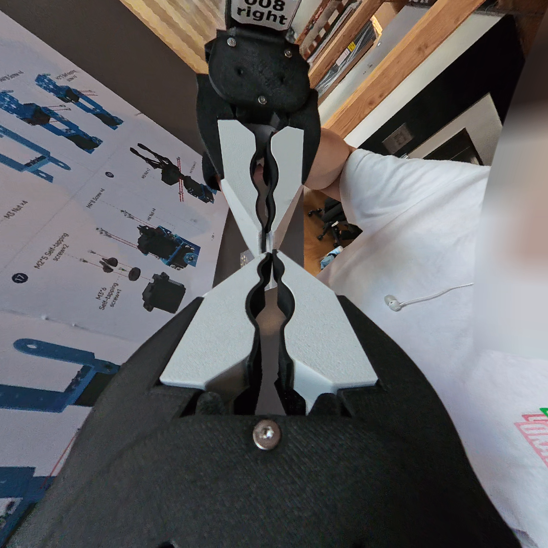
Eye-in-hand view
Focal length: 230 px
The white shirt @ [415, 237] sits 10.8 inches from the camera.
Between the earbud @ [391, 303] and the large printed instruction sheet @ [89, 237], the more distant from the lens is the earbud.
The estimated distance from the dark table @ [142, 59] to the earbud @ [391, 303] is 15.9 inches.
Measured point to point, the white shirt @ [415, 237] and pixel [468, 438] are 7.9 inches apart.
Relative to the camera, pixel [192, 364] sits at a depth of 2.7 inches.
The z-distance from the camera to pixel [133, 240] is 6.3 inches.
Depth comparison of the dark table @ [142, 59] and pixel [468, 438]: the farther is the dark table @ [142, 59].
